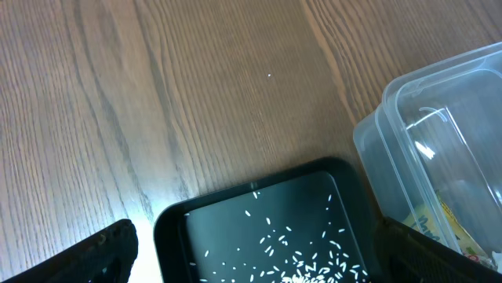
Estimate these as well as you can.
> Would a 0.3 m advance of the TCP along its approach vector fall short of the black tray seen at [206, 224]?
No
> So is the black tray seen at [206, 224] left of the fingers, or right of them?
Left
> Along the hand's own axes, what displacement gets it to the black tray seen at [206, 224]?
Left by 0.046 m, down by 0.115 m, forward by 0.124 m
